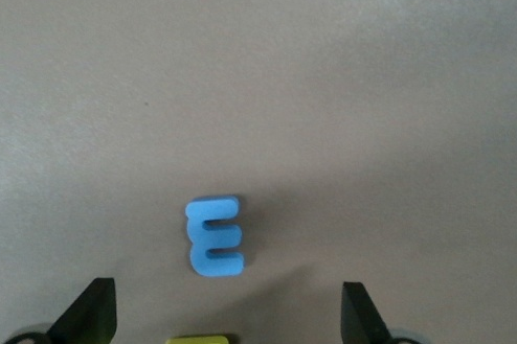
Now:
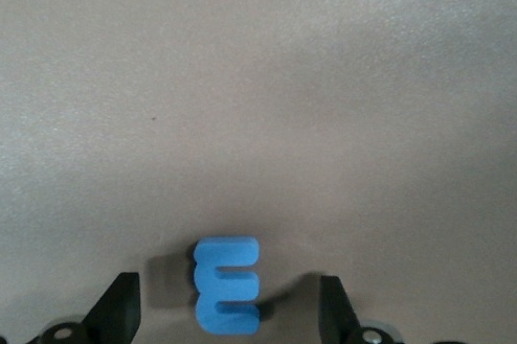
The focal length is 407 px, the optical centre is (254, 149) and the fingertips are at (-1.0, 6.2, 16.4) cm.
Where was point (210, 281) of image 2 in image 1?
[200, 233]
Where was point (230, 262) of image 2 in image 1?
[217, 217]
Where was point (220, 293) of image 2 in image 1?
[209, 242]
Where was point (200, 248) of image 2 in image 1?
[191, 206]
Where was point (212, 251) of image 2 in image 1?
[202, 208]
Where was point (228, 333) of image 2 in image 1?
[217, 274]
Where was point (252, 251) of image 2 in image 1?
[233, 206]
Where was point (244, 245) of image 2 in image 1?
[226, 201]
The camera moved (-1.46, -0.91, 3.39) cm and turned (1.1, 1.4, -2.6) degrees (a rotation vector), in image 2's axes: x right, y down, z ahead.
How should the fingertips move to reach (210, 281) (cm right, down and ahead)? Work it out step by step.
Match in image 1: (200, 233)
Lens distortion: small
With the camera's turn undone = (200, 233) rotated by (-1.1, -1.4, 2.6) degrees = (186, 239)
Disparity in y = 239 - 281 = -42 px
Pixels from centre = 239 - 149 = 90 px
Depth = (focal length · move down - pixels from centre · move ahead) / disparity = (407 · (-0.91) - 90 · 3.39) / (-42) = (-370.37 - 305.1) / (-42) = -675.47 / (-42) = 16.1 cm
Right of the camera = (x - centre x) · depth / focal length = (210 - 254) · 16.1 / 407 = -1.7 cm
Down from the camera = (y - centre y) · depth / focal length = (281 - 149) · 16.1 / 407 = 5.2 cm
From the fingertips = (right, down, depth) - fingertips = (-1.7, 5.2, 16.1) - (-1.0, 6.2, 16.4) = (-0.7, -1.0, -0.3) cm
Between the fingers? maybe
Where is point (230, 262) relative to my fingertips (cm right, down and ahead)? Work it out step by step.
Match in image 1: (217, 217)
Lens distortion: small
With the camera's turn undone = (217, 217) rotated by (-1.1, -1.4, 2.6) degrees = (204, 223)
Disparity in y = 223 - 262 = -39 px
Pixels from centre = 223 - 149 = 74 px
Depth = (focal length · move down - pixels from centre · move ahead) / disparity = (407 · (-0.91) - 74 · 3.39) / (-39) = (-370.37 - 250.86) / (-39) = -621.23 / (-39) = 15.9 cm
Right of the camera = (x - centre x) · depth / focal length = (230 - 254) · 15.9 / 407 = -0.9 cm
Down from the camera = (y - centre y) · depth / focal length = (262 - 149) · 15.9 / 407 = 4.4 cm
From the fingertips = (right, down, depth) - fingertips = (-0.9, 4.4, 15.9) - (-1.0, 6.2, 16.4) = (0.1, -1.8, -0.5) cm
Between the fingers? no
